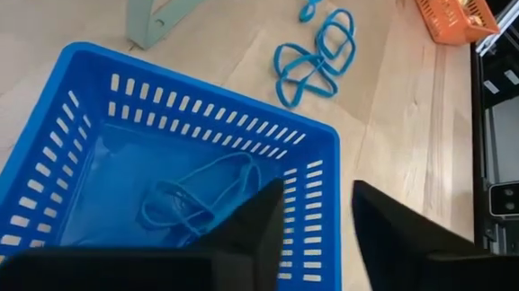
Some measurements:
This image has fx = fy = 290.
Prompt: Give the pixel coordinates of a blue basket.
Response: [117, 163]

